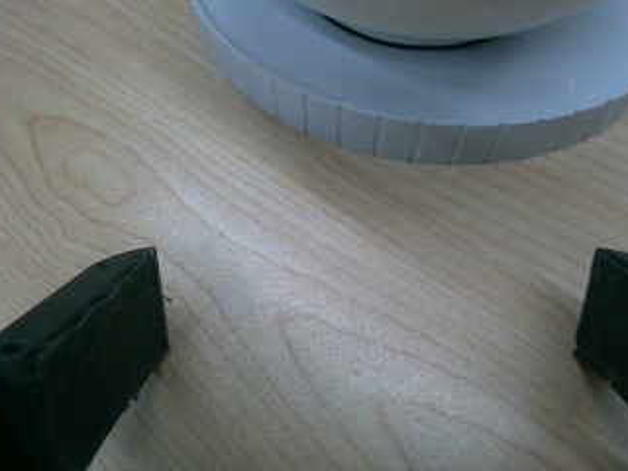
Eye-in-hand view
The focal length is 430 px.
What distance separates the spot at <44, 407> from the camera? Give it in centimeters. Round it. Somewhere near 6 centimeters.
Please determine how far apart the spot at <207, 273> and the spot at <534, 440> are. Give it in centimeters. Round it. It's about 8 centimeters.
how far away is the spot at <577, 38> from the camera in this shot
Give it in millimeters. Around 116 millimeters.
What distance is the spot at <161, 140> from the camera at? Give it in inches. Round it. About 5 inches.
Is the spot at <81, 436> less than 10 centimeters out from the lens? Yes.
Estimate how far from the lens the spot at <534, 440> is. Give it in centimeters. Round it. Estimated at 8 centimeters.
